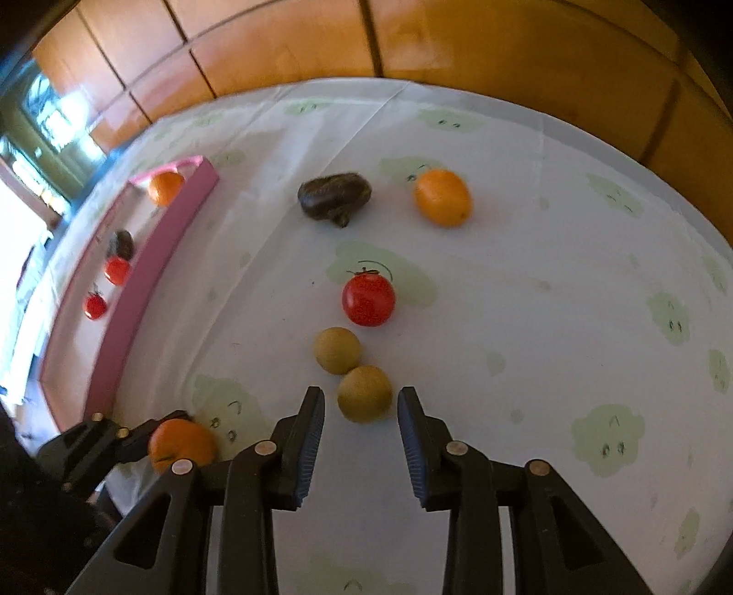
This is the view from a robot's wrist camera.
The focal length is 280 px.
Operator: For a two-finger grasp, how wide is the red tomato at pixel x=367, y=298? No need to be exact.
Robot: 3 cm
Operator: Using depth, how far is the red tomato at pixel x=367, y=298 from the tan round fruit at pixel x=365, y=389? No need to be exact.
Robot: 4 cm
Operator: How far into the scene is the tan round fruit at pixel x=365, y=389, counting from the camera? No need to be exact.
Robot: 12 cm
